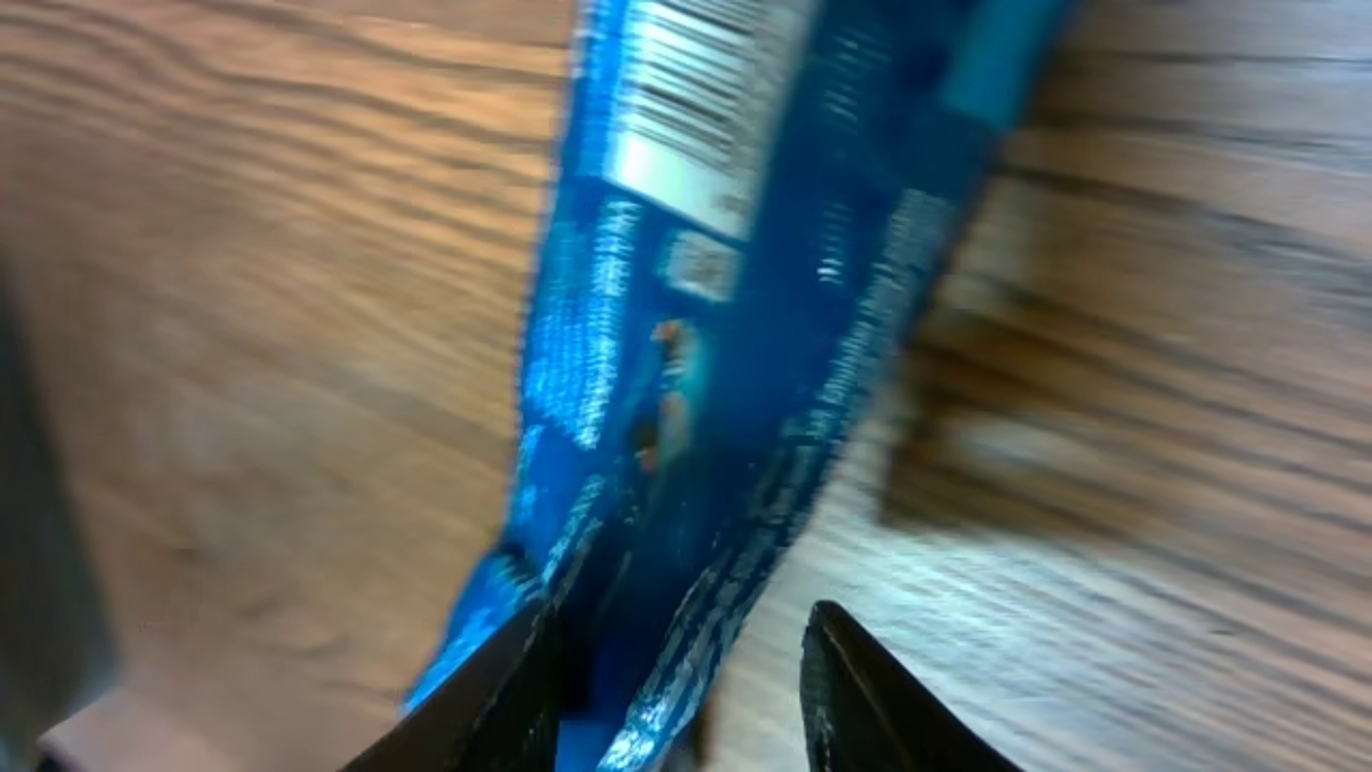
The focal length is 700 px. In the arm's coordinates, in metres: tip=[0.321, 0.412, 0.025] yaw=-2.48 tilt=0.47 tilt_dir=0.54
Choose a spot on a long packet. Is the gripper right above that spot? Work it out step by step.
Long packet: at (787, 125)
Spot straight below the gripper: (706, 600)
Error right in the image ≈ 0.003 m
Error up in the image ≈ 0.065 m
Image right, in the arm's axes = (cos(yaw), sin(yaw)) = (cos(-2.48), sin(-2.48)) = (-0.789, -0.614)
Image up, in the arm's axes = (-sin(yaw), cos(yaw)) = (0.614, -0.789)
Move = error right × image right + error up × image up = 0.003 × (-0.789, -0.614) + 0.065 × (0.614, -0.789) = (0.038, -0.053) m
Target = tip + move = (0.321, 0.412) + (0.038, -0.053) = (0.359, 0.359) m
Distance to move = √(0.038² + (-0.053)²) = 0.065 m
Lined up (within 0.02 m)? 0.065 ≥ 0.02, so no
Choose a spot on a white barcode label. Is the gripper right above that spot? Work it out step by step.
White barcode label: at (717, 46)
Spot straight below the gripper: (706, 600)
Error right in the image ≈ -0.009 m
Error up in the image ≈ 0.076 m
Image right, in the arm's axes = (cos(yaw), sin(yaw)) = (cos(-2.48), sin(-2.48)) = (-0.789, -0.614)
Image up, in the arm's axes = (-sin(yaw), cos(yaw)) = (0.614, -0.789)
Move = error right × image right + error up × image up = -0.009 × (-0.789, -0.614) + 0.076 × (0.614, -0.789) = (0.054, -0.054) m
Target = tip + move = (0.321, 0.412) + (0.054, -0.054) = (0.375, 0.358) m
Distance to move = √(0.054² + (-0.054)²) = 0.076 m
Lined up (within 0.02 m)? 0.076 ≥ 0.02, so no
